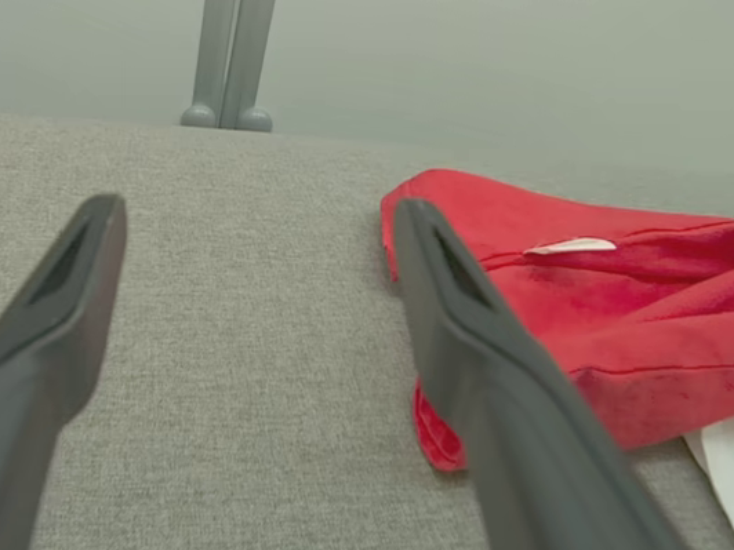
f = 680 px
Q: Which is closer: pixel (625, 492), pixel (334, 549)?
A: Pixel (625, 492)
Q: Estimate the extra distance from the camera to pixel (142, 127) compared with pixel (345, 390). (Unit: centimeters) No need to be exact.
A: 14 centimetres
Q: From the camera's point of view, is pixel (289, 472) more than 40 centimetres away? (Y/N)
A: N
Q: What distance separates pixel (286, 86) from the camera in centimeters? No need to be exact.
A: 74 centimetres
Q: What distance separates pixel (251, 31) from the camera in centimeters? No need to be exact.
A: 69 centimetres
